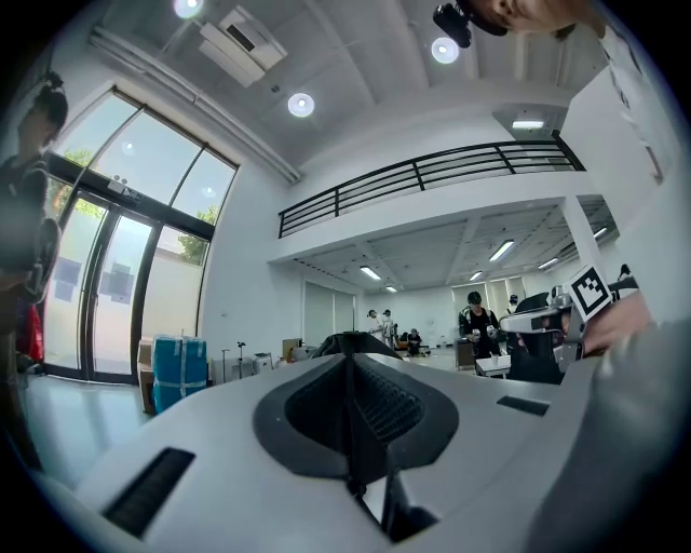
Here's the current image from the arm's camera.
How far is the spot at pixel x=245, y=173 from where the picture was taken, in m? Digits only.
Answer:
2.93
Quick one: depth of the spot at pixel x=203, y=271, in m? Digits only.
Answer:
2.28
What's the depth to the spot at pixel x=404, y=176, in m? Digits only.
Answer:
2.47
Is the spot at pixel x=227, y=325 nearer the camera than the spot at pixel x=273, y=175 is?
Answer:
Yes
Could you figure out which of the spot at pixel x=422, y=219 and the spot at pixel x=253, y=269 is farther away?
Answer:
spot at pixel x=253, y=269
